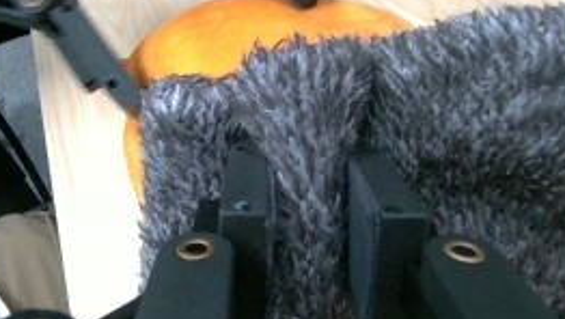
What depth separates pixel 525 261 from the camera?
96 mm

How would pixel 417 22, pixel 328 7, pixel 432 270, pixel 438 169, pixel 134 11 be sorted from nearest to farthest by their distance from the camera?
1. pixel 432 270
2. pixel 438 169
3. pixel 328 7
4. pixel 417 22
5. pixel 134 11

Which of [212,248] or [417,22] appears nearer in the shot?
[212,248]

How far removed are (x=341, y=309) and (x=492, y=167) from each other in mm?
39

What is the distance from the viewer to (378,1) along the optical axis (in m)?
0.284

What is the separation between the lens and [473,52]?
0.083m

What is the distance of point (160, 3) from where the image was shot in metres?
0.338

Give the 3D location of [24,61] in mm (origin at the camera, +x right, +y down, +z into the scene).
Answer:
(-887, -337, 1547)

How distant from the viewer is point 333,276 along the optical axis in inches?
3.37

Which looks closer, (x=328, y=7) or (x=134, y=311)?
(x=134, y=311)

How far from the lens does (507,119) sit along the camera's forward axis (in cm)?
8.6

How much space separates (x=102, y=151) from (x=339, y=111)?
217mm

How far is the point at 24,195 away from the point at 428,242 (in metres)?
0.551

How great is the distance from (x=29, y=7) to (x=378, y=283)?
126 millimetres

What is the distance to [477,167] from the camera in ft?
0.298

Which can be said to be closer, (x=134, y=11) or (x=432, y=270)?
(x=432, y=270)

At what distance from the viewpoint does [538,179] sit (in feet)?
0.299

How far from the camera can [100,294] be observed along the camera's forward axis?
218 millimetres

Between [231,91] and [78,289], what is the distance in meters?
0.179

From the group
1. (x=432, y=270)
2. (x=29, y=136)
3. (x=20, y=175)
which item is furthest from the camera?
(x=29, y=136)

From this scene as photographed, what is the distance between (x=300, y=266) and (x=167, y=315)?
3.3 cm

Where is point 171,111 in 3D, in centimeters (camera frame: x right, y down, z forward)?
(-2.1, -0.9, 8.6)

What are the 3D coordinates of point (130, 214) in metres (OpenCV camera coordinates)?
(-0.079, 0.028, 0.239)
